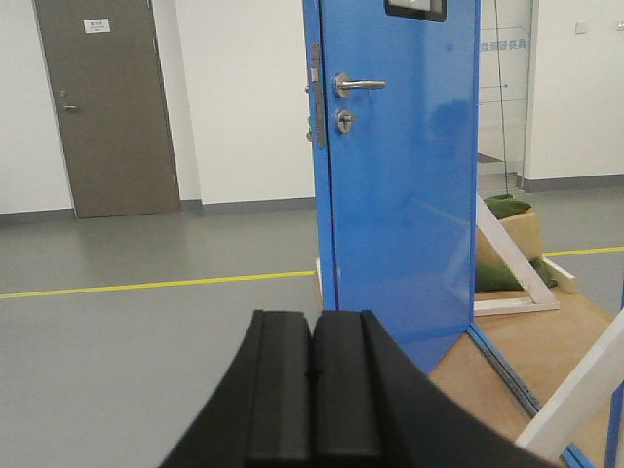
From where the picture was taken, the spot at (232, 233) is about 343.3 centimeters away.
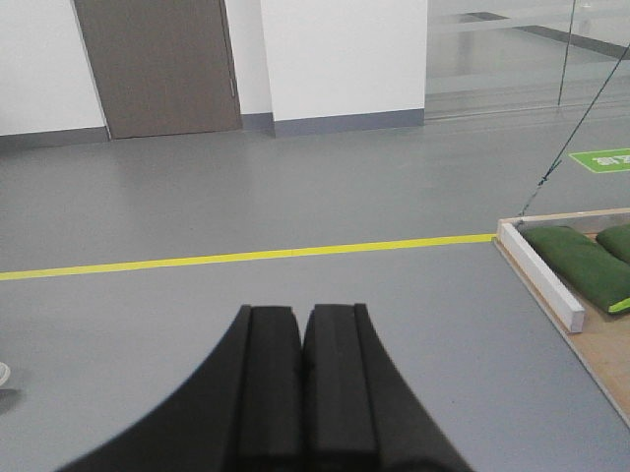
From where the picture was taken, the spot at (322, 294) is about 154.4 centimeters away.
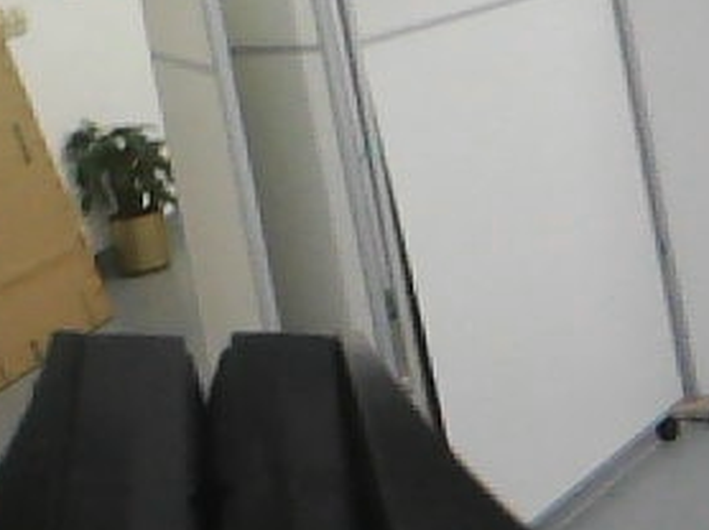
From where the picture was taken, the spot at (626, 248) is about 268.6 centimeters away.
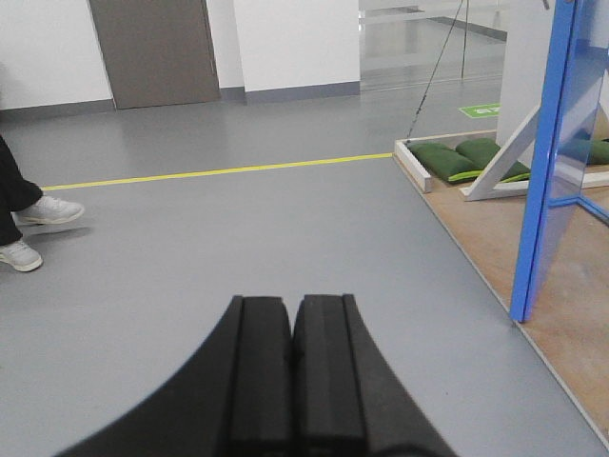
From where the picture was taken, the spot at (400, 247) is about 172.7 centimeters away.
